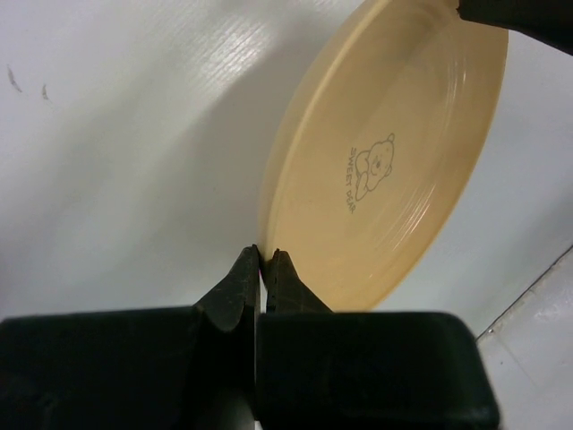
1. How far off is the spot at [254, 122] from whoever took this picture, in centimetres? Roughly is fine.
The camera is 26cm from the spot at [254, 122].
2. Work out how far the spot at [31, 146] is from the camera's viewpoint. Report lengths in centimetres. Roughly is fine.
It's roughly 22cm from the lens.
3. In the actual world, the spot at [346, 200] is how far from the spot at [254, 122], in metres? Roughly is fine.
Somewhere around 0.10m.
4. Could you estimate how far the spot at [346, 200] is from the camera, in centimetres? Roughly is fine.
It's about 20cm away.
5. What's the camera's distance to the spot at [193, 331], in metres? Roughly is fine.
Maybe 0.04m.
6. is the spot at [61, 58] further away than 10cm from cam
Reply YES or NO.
YES
